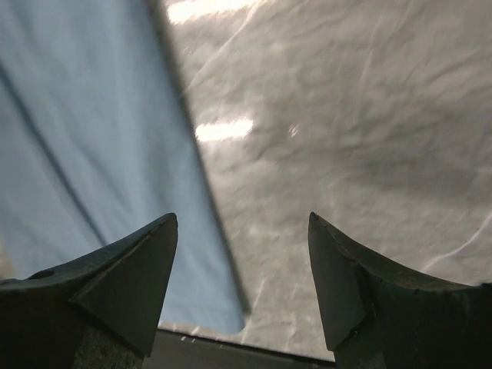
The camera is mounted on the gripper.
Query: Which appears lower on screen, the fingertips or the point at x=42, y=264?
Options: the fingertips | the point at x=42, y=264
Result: the point at x=42, y=264
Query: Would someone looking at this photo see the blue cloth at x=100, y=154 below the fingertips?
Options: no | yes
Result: no
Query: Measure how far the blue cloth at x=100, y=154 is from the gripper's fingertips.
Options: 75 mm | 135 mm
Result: 135 mm
